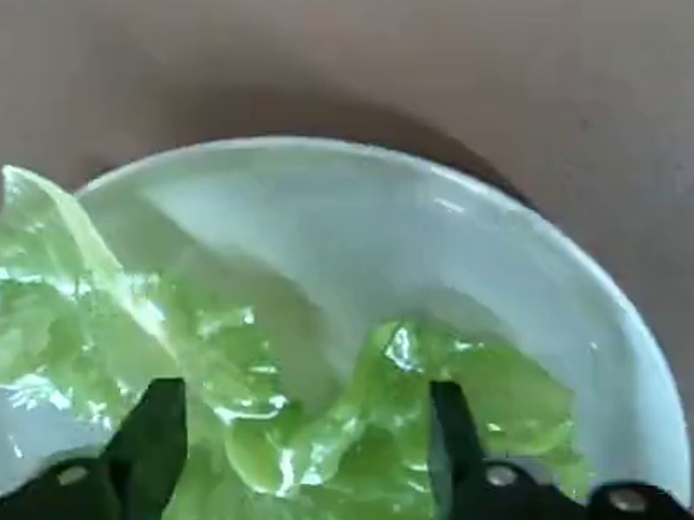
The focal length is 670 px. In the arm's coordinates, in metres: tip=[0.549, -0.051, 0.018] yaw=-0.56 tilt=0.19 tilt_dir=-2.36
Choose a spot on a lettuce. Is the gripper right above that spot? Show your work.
Lettuce: at (266, 519)
Where the gripper would land: (308, 408)
Offset right in the image ≈ -0.012 m
Offset up in the image ≈ -0.036 m
Image right, in the arm's axes = (cos(yaw), sin(yaw)) = (cos(-0.56), sin(-0.56)) = (0.847, -0.531)
Image up, in the arm's axes = (-sin(yaw), cos(yaw)) = (0.531, 0.847)
Move = offset right · image right + offset up · image up = -0.012 · (0.847, -0.531) + (-0.036) · (0.531, 0.847) = (-0.029, -0.024) m
Goal = tip + move = (0.549, -0.051) + (-0.029, -0.024) = (0.520, -0.075) m
Distance to move = √((-0.029)² + (-0.024)²) = 0.038 m
Lined up (within 0.02 m)? 0.038 ≥ 0.02, so no
